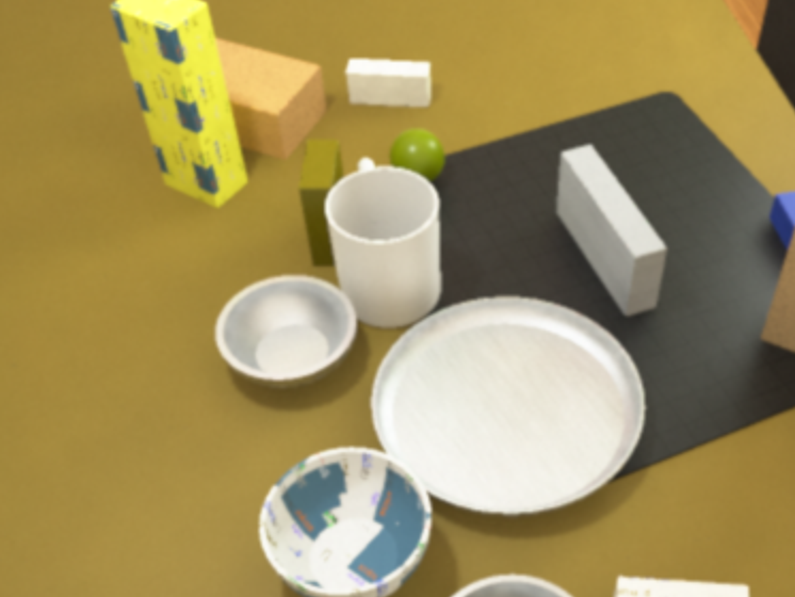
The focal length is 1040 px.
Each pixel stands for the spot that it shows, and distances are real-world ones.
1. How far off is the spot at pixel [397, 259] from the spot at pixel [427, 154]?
14.8 cm.
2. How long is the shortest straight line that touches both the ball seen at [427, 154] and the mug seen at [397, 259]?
4.0 cm.
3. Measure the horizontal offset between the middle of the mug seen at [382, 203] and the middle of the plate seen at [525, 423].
13.9 cm.
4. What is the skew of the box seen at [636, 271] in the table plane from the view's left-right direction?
71°.
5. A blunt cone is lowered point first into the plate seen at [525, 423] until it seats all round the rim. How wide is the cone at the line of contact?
17.1 cm.
